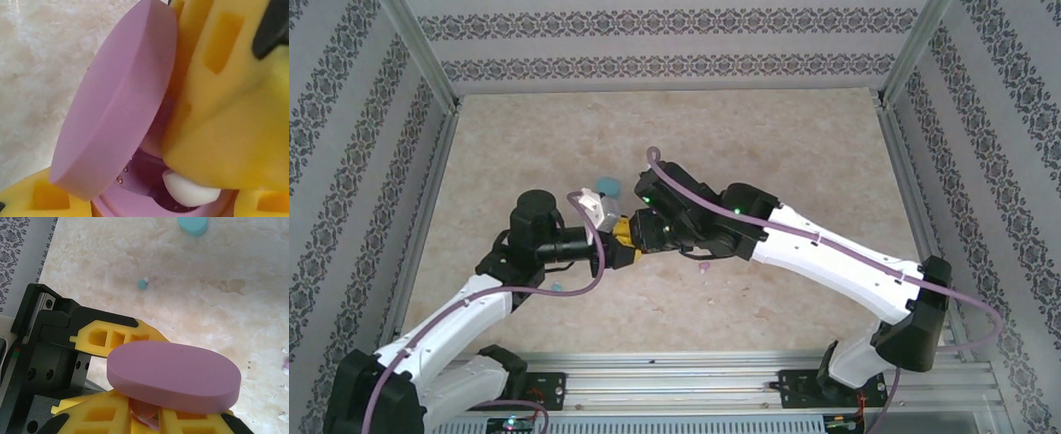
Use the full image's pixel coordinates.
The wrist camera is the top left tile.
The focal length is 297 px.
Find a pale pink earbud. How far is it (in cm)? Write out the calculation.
Pixel: (189, 189)
Endpoints: (164, 183), (214, 201)
Size in the image = √((214 − 164)² + (201 − 183)²) = 53 px
Real size ≈ 1.2 cm
Depth = focal length × real size ÷ size in the image = 297 × 1.2 ÷ 53 = 6.7 cm
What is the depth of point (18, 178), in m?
0.30
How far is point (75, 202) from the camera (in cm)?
6.2
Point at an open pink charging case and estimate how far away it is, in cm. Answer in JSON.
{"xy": [116, 108], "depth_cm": 5.0}
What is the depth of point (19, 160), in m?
0.32
